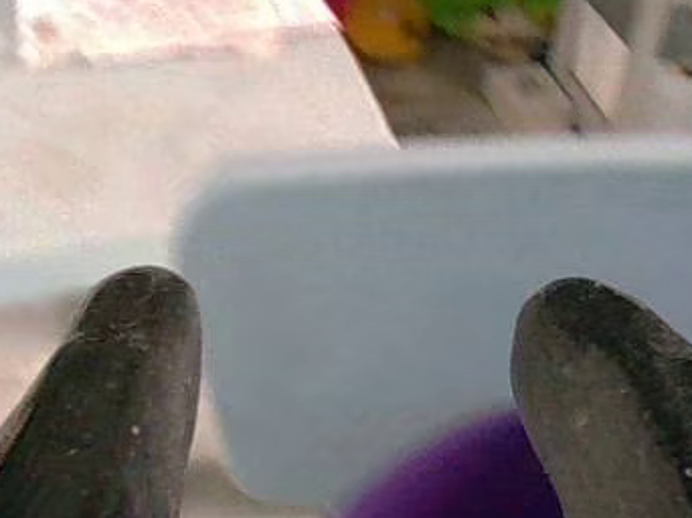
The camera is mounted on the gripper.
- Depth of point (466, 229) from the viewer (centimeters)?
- around 35.2 cm
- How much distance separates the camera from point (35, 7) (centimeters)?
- around 83.7 cm
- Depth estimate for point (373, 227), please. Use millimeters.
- around 349 mm
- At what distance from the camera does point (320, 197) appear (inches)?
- around 13.4 in
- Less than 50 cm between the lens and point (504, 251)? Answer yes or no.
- yes
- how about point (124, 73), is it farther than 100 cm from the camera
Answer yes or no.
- no
